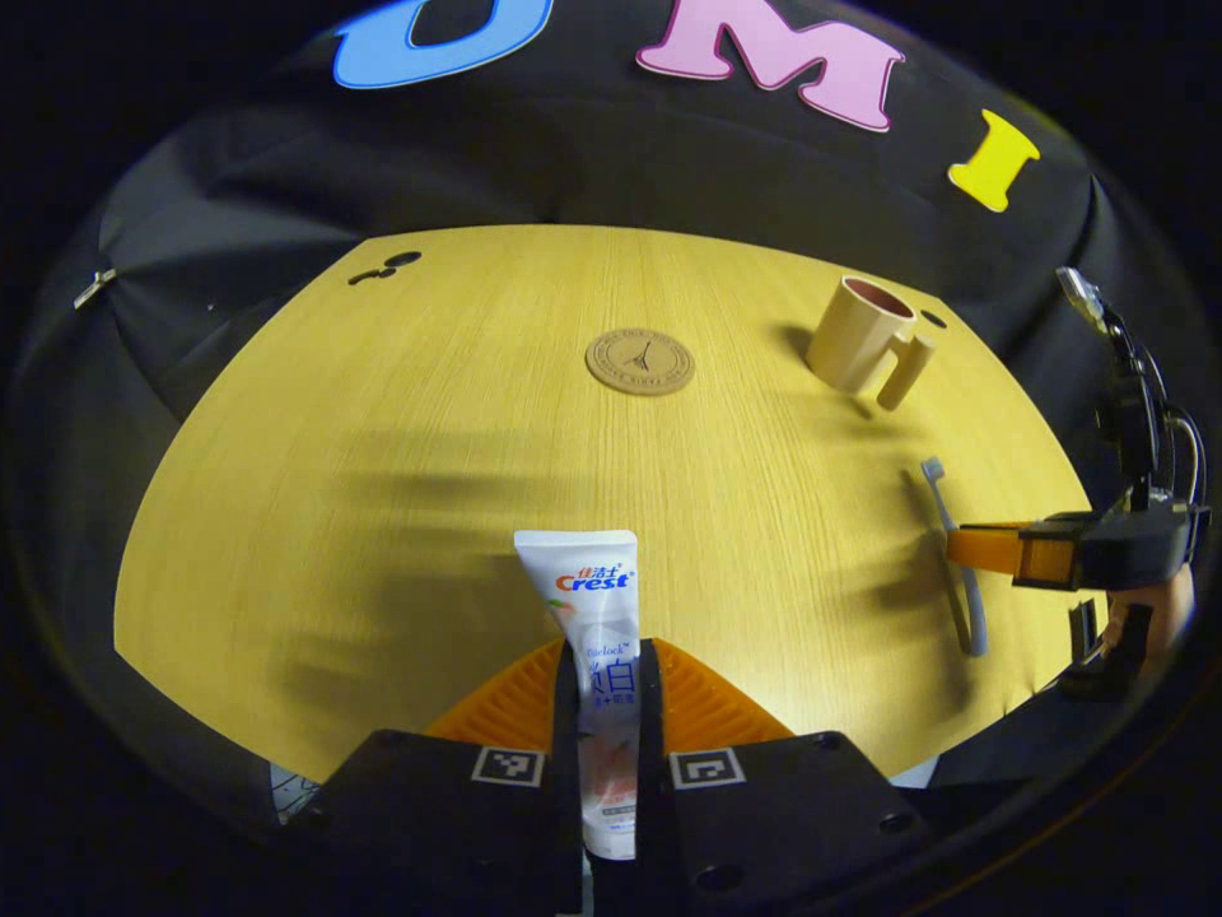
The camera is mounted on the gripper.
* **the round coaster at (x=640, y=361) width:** 90 millimeters
